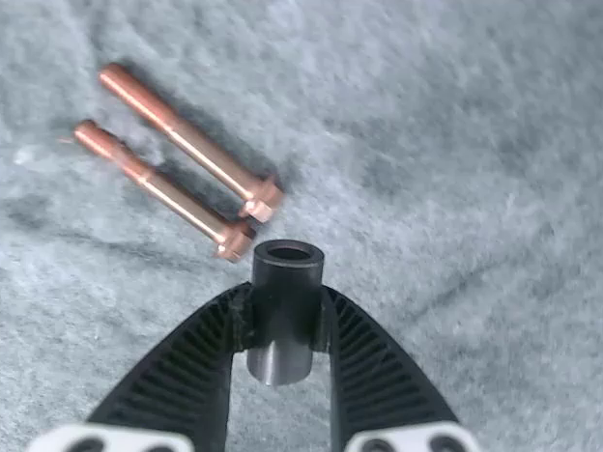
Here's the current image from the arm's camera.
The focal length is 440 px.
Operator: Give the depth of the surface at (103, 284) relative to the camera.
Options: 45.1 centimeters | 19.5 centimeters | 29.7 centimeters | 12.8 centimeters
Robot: 19.5 centimeters
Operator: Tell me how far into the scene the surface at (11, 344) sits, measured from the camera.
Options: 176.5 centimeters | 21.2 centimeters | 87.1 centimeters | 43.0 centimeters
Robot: 21.2 centimeters
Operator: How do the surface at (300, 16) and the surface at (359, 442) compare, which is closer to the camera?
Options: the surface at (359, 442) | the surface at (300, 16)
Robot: the surface at (359, 442)
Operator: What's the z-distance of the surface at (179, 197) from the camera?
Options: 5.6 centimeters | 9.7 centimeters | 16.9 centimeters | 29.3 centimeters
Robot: 16.9 centimeters
